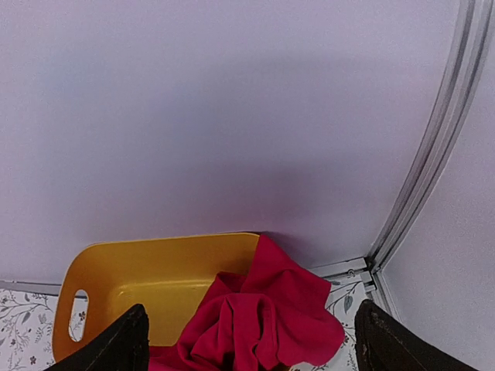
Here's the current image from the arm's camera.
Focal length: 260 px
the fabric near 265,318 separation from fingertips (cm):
17.6
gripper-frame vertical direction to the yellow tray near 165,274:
down
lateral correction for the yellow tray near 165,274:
left
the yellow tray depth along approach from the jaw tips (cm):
23.4
